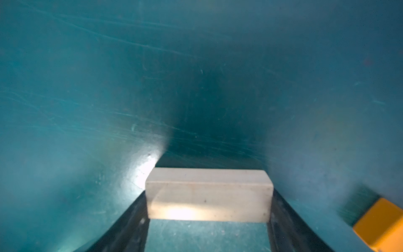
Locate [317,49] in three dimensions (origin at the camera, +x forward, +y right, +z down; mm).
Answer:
(77, 62, -34)

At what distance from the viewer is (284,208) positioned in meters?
0.073

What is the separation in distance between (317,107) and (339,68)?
0.074 ft

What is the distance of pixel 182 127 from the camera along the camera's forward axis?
0.089m

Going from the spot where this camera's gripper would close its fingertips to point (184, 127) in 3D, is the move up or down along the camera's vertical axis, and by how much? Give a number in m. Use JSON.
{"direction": "up", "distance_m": 0.044}

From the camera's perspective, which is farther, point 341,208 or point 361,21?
point 341,208

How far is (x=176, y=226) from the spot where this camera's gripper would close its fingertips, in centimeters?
3.4

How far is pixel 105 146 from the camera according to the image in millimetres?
94

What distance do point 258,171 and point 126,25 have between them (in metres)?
0.113

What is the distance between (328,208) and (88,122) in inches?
6.66

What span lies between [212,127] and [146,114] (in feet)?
0.138

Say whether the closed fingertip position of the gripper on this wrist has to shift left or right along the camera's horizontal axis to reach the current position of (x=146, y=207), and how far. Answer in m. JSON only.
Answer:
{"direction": "left", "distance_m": 0.034}

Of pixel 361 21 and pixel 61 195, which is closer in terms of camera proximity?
pixel 361 21

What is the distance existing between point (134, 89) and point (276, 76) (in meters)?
0.083

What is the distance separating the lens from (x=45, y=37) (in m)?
0.081

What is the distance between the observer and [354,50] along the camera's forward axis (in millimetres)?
76

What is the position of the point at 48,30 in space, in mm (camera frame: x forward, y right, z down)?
(81, -89, -45)

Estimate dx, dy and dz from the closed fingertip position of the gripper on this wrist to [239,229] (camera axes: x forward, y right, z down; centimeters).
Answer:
(0.9, 2.7, 2.7)

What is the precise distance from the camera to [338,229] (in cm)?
10.0

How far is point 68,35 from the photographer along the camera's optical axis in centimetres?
8.1

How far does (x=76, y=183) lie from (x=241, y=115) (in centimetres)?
12.3

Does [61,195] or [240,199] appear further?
[61,195]

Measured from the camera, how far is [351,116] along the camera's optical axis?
0.084 metres

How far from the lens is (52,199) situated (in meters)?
0.104

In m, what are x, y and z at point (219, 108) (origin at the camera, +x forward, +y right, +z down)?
(0.086, 0.010, -0.004)
